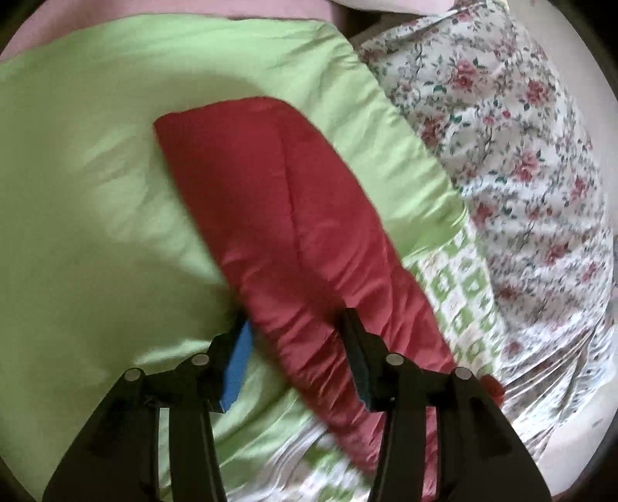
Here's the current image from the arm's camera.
depth of the plain green sheet @ (x=97, y=193) (inches): 2.7
the spot at (x=301, y=226) to the plain green sheet @ (x=97, y=193) straight line (inches): 3.7
farther object (the spot at (x=490, y=279) | the spot at (x=170, y=160)): spot at (x=490, y=279)
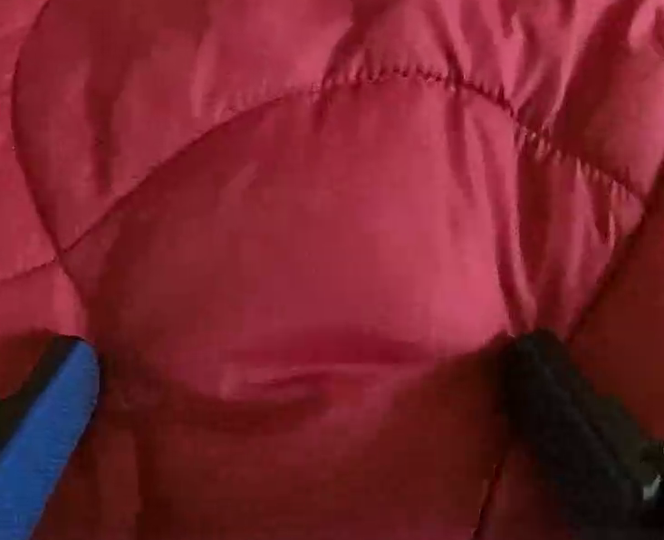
depth of the garment @ (x=291, y=109) (inches): 4.2
the spot at (x=365, y=511) to the spot at (x=662, y=21) straight line (inches): 5.2
farther object (the spot at (x=599, y=416) | the spot at (x=516, y=149)): spot at (x=516, y=149)
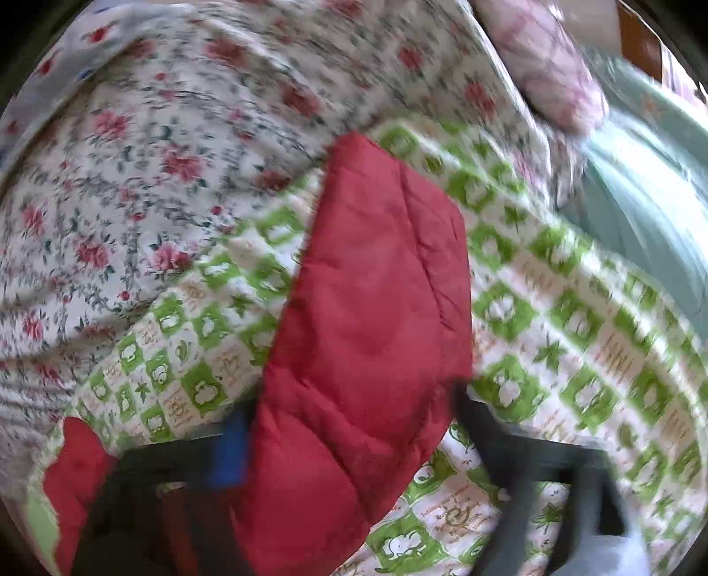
depth of the spot at (x=247, y=358) (inches): 6.6
the spot at (x=262, y=158) to the spot at (x=247, y=358) straight line (inches): 7.8
farther object (the spot at (x=471, y=175) | the spot at (x=321, y=430)): spot at (x=471, y=175)
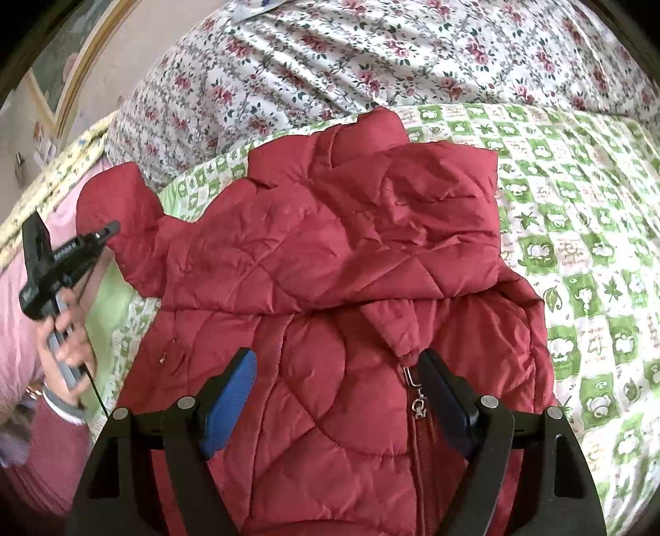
depth of the spot at (x=257, y=191) (inches): 14.7
the spot at (x=466, y=189) to the red quilted jacket @ (x=330, y=248) straight line (inches): 5.3
